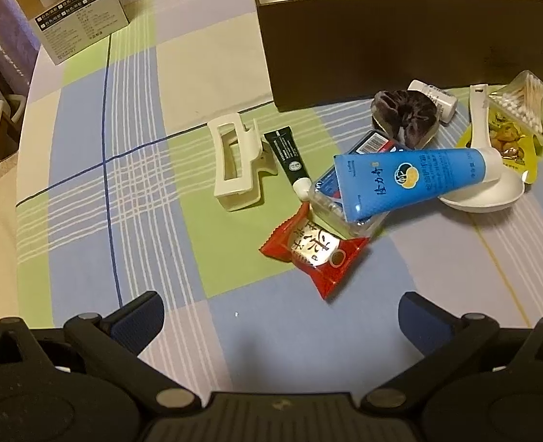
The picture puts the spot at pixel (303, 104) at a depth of 33.4 cm.
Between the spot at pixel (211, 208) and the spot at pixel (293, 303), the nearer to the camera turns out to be the spot at pixel (293, 303).
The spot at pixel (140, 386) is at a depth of 6.5 cm.
